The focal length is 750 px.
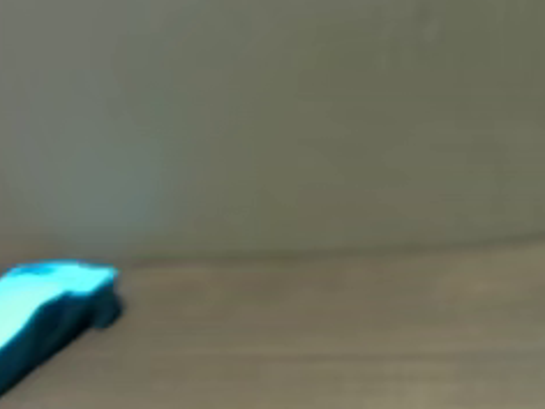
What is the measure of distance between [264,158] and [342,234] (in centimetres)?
10.8

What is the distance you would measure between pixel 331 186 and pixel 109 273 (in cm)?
29.6

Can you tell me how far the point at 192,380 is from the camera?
65.2 cm

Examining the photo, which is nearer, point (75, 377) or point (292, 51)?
point (292, 51)

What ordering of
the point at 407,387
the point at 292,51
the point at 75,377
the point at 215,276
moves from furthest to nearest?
the point at 215,276 > the point at 75,377 > the point at 292,51 > the point at 407,387

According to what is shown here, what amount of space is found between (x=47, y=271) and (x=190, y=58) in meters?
0.341

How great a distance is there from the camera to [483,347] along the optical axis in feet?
1.772

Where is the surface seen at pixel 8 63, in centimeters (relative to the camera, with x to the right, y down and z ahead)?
(-25.6, -14.2, 81.9)

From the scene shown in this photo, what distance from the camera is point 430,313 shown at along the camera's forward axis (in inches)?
23.99

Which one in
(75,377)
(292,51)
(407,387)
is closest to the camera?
(407,387)

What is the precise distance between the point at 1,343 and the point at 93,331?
8.1 cm

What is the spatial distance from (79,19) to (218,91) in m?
0.145

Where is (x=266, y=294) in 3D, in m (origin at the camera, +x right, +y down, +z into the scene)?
(-0.001, 0.087, 0.745)

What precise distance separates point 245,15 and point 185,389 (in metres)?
0.317

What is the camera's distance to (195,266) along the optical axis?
86.4 cm

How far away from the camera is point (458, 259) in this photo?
671 millimetres

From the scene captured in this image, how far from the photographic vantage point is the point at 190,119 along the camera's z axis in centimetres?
75.5

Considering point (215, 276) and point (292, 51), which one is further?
point (215, 276)

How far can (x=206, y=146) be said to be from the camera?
2.517 ft

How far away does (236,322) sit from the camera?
2.354ft

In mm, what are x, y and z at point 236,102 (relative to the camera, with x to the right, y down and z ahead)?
(-29, -95, 719)

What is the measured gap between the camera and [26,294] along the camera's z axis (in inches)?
34.08

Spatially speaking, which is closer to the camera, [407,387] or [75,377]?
[407,387]
